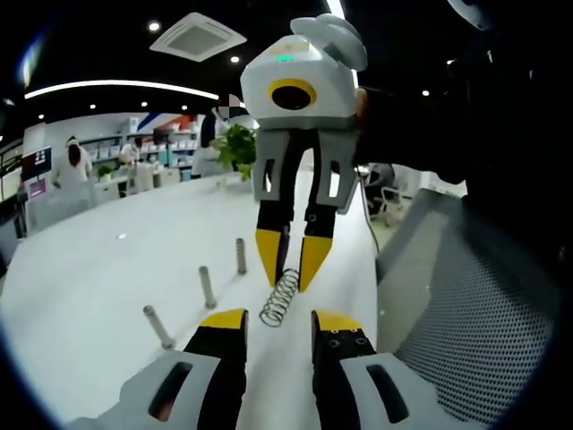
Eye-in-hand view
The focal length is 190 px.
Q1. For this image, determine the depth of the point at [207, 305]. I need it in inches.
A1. 8.2 inches

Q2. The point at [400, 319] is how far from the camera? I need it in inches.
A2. 7.4 inches

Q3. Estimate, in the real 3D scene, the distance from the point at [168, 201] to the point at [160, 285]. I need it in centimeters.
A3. 61.4 centimeters

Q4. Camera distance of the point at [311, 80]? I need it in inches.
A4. 3.3 inches

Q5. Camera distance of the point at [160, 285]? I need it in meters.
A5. 0.234 meters

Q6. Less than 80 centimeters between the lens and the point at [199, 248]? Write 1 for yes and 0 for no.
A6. 1

